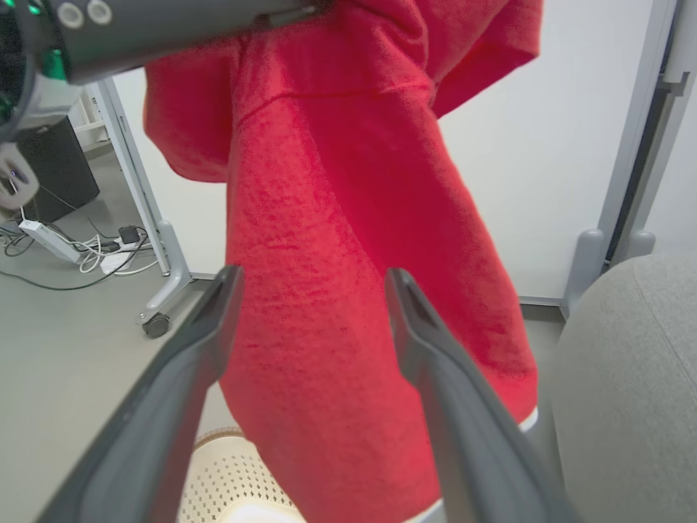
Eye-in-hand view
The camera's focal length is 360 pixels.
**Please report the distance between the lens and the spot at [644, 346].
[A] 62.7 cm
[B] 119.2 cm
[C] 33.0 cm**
[C] 33.0 cm

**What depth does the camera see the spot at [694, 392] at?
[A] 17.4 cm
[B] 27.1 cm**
[B] 27.1 cm

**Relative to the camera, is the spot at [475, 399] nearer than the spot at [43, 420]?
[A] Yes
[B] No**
[A] Yes

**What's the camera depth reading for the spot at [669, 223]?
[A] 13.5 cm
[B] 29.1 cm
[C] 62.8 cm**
[C] 62.8 cm

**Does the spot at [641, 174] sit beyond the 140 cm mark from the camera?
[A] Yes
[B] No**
[B] No

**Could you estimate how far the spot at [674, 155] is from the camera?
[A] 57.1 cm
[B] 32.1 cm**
[A] 57.1 cm

